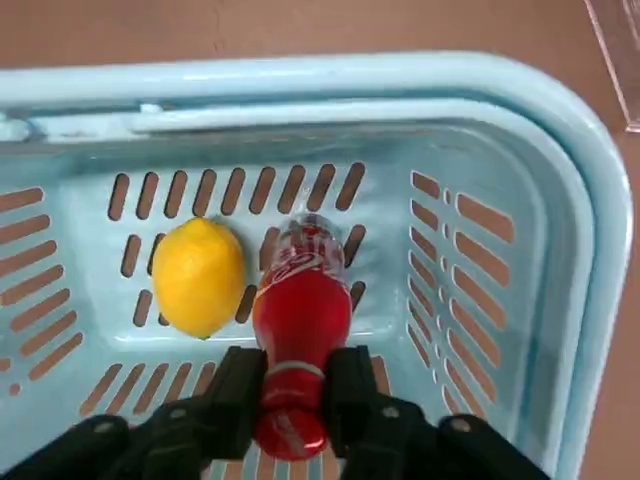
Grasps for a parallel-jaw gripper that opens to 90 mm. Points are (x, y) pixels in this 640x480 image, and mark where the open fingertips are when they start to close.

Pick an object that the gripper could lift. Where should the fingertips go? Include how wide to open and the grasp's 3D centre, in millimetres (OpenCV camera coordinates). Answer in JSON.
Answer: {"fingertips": [[152, 234], [254, 307]], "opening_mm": 90, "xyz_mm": [-86, 20, 282]}

